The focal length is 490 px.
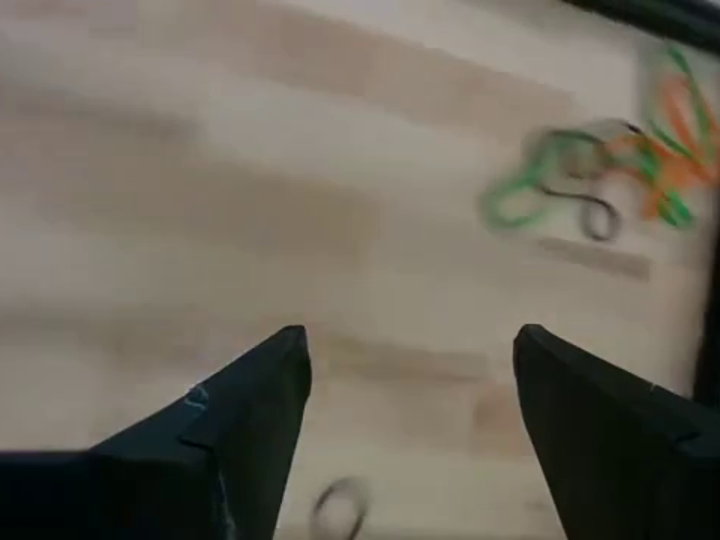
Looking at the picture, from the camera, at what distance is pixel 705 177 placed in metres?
0.303

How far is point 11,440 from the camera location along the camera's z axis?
226 mm

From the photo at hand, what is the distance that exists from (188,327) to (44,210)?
84mm

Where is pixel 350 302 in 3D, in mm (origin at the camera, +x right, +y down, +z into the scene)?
(-5, 17, 259)

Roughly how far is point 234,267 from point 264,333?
36 mm

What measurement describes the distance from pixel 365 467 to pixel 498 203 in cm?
16.3

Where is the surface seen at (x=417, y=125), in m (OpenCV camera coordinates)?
(0.032, -0.079, 0.267)

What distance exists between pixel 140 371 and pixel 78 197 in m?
0.087

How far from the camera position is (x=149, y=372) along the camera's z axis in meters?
0.238

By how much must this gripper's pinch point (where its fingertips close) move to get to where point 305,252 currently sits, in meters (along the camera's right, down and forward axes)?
(-0.042, -0.027, 0.145)

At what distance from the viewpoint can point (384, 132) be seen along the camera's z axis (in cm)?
26.3

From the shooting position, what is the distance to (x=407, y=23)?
266 mm

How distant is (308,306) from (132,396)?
94 millimetres

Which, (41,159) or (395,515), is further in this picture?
(395,515)

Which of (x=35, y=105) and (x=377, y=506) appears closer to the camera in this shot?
(x=35, y=105)

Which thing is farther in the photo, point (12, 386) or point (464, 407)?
point (464, 407)

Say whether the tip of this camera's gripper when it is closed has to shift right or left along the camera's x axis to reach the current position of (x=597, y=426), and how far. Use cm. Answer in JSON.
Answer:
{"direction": "right", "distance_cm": 2.3}

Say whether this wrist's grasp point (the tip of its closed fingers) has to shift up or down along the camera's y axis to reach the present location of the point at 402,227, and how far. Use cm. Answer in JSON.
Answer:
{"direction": "up", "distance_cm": 4.1}

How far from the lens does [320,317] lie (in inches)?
10.07

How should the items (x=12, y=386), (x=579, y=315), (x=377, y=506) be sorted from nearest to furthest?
(x=12, y=386)
(x=377, y=506)
(x=579, y=315)

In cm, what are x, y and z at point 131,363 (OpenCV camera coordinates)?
(-10.9, 4.5, 23.7)

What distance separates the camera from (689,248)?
1.001ft

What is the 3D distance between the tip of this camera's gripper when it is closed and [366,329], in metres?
0.153

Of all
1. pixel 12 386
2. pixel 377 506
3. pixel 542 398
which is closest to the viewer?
pixel 542 398

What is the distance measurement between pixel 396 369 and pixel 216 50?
18.8 centimetres

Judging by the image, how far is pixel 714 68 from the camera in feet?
1.003

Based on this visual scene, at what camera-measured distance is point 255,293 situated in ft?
0.816
